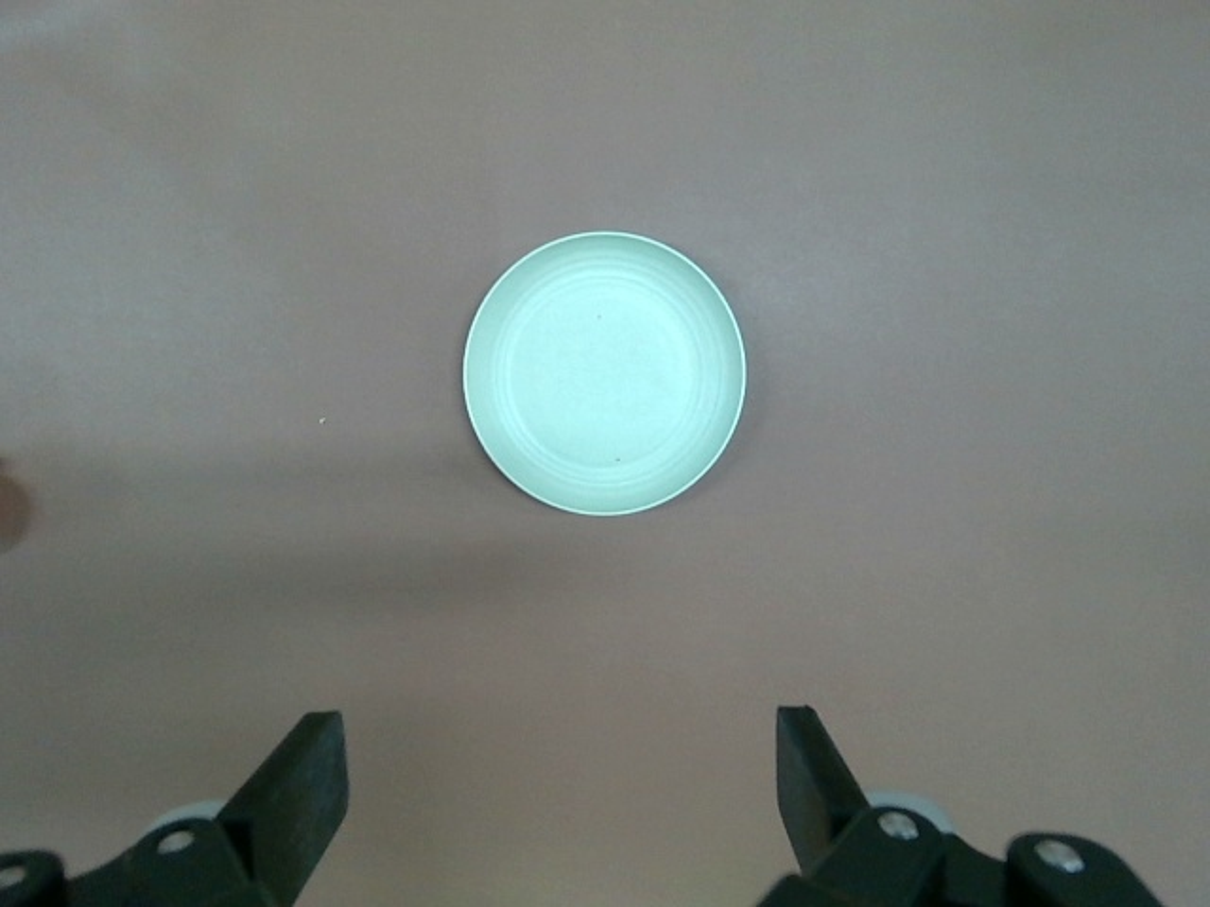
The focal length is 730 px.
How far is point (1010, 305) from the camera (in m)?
0.593
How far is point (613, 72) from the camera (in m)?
0.569
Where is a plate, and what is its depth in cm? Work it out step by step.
Pixel: (602, 367)
Edge pixels: (604, 233), (604, 514)
Span in pixels = 514 - 233 = 281 px
Physical span ≈ 22.5 cm
Distance = focal length · physical span / span in pixels = 730 · 22.5 / 281 = 58.5 cm
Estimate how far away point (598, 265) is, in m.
0.584
